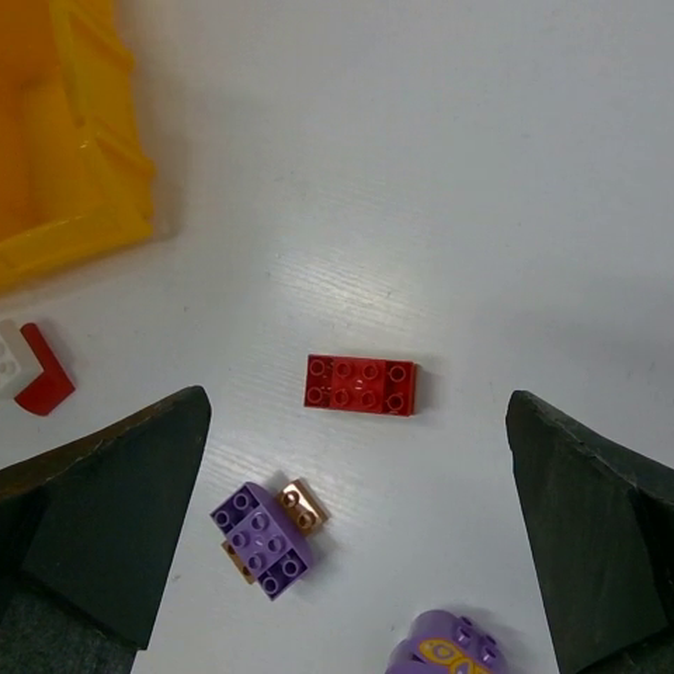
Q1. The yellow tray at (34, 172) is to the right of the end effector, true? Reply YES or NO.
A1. NO.

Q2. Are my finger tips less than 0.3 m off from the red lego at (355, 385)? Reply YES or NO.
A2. YES.

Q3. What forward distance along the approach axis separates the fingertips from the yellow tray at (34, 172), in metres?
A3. 0.278

